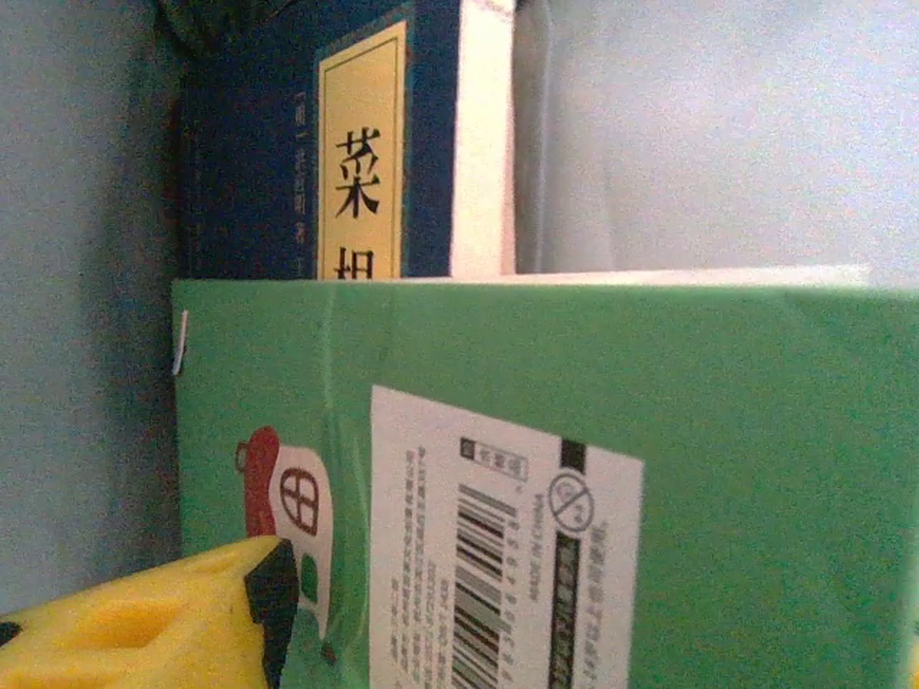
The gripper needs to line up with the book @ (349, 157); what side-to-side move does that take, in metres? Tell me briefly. Probably 0.022 metres left.
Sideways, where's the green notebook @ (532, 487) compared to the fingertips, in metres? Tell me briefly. Roughly 0.007 metres right for the green notebook @ (532, 487).
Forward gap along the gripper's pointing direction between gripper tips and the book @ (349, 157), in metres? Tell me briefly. 0.046 metres in the pointing direction.
